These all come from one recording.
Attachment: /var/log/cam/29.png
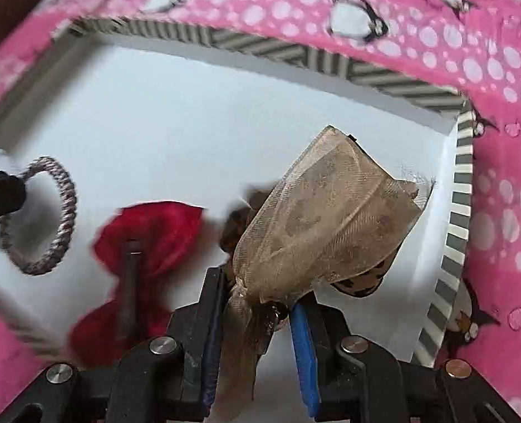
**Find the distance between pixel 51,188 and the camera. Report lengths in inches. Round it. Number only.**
7

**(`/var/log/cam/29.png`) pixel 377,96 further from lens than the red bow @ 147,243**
Yes.

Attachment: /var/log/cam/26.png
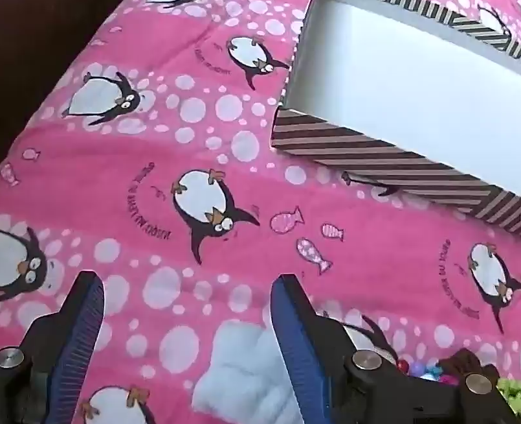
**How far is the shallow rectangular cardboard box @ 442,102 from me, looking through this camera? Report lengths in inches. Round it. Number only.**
12

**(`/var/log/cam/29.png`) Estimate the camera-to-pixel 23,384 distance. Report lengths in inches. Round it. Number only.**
6

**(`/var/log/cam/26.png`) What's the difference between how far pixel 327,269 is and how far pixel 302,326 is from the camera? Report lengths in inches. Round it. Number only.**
5

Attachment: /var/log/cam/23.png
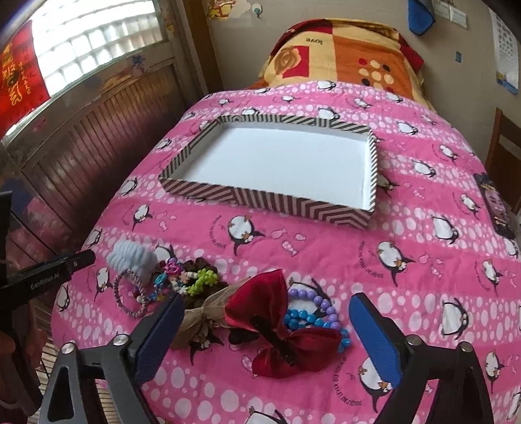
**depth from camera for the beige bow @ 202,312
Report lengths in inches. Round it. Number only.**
7

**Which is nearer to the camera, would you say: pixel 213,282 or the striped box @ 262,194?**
pixel 213,282

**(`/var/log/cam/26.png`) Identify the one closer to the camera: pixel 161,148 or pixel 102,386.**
pixel 102,386

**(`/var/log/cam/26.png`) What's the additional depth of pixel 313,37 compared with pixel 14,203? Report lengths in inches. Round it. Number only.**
4

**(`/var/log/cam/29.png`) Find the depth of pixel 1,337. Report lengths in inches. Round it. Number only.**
6

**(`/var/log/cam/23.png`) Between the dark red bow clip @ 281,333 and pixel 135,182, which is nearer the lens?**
dark red bow clip @ 281,333

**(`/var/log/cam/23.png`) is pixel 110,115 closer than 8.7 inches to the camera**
No.

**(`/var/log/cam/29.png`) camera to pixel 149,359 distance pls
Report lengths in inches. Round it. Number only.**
3

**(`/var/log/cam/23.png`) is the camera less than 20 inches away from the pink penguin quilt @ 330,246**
Yes.

